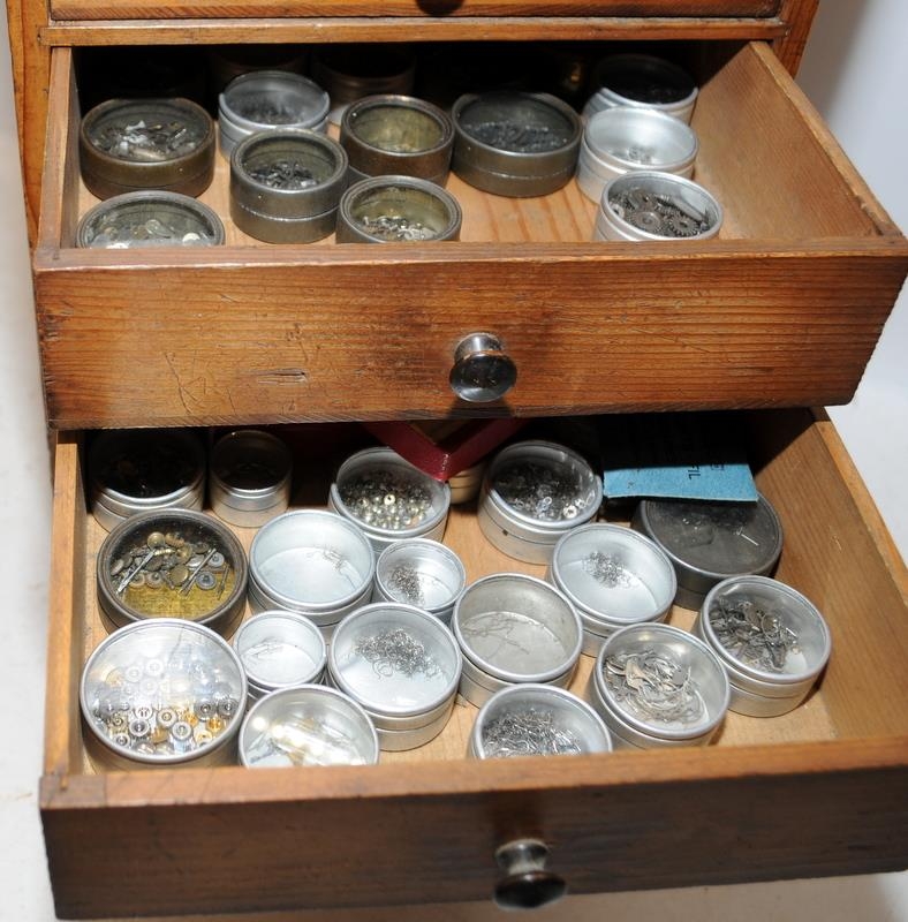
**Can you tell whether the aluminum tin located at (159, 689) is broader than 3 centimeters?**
Yes

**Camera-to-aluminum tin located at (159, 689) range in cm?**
~63.1 centimeters

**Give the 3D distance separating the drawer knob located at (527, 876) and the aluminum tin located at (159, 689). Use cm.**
~13.6 centimeters

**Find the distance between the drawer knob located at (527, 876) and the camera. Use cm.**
~56.9 centimeters

